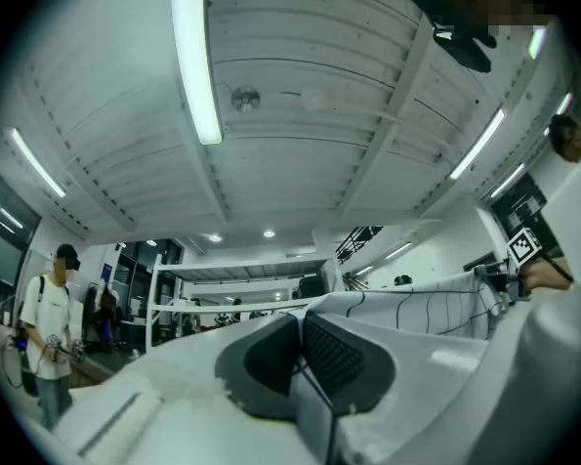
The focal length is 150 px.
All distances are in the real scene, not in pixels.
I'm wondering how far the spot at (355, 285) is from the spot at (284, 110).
Around 5.82 m
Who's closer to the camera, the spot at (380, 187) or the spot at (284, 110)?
The spot at (284, 110)
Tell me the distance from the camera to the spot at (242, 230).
Around 2.23 m
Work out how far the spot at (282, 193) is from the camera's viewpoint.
Around 1.99 m
